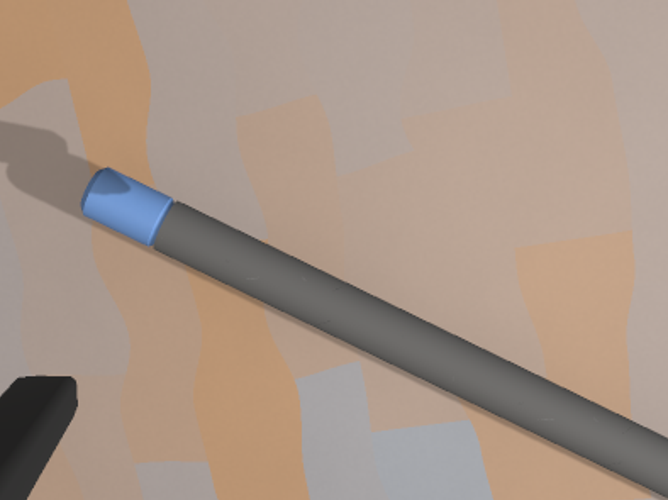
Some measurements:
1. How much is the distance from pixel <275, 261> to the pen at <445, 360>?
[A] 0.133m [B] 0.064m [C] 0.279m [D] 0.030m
[D] 0.030m
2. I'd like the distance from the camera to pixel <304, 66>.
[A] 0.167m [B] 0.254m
[A] 0.167m
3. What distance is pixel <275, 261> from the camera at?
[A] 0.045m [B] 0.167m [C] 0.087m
[B] 0.167m
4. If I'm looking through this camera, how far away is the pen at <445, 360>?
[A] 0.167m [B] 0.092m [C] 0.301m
[A] 0.167m
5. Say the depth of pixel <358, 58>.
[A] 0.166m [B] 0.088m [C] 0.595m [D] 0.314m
[A] 0.166m
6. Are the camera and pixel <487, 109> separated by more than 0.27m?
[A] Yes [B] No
[B] No
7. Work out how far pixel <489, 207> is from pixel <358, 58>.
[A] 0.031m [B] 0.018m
[A] 0.031m
